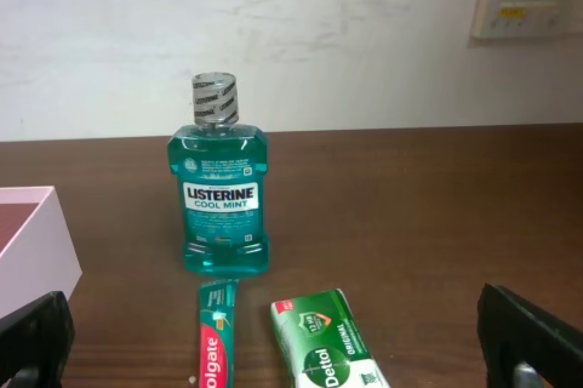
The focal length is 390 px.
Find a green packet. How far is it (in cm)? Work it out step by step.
Pixel: (329, 358)
Edges: (286, 362), (359, 334)
Size in the image = √((359 − 286)² + (362 − 334)²) = 78 px
Actual size ≈ 5.3 cm
Depth = focal length × actual size / size in the image = 390 × 5.3 / 78 = 26.5 cm
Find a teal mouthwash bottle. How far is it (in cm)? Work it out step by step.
Pixel: (218, 147)
Edges: (176, 175), (266, 174)
Size in the image = √((266 − 176)² + (175 − 174)²) = 90 px
Actual size ≈ 7.2 cm
Depth = focal length × actual size / size in the image = 390 × 7.2 / 90 = 31.2 cm
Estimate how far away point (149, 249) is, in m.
0.388
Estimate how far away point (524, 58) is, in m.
0.595
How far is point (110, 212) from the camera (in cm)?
44.5
